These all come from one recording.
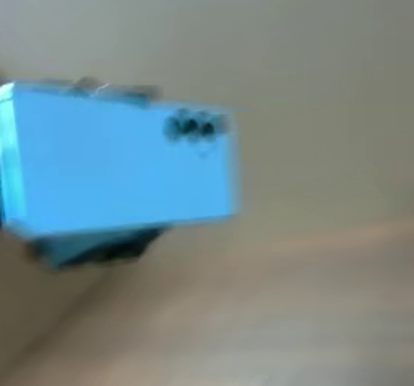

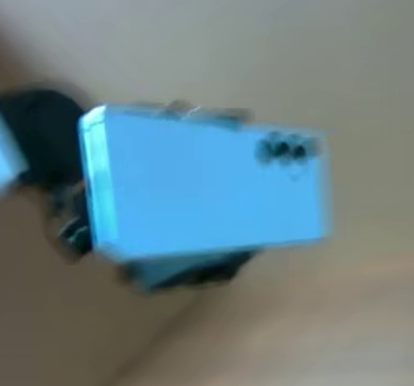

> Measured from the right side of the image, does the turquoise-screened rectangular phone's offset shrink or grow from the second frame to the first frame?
Grow.
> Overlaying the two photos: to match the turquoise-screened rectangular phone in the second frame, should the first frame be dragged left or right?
Right.
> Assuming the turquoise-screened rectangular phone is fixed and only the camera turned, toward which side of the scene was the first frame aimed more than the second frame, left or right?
Right.
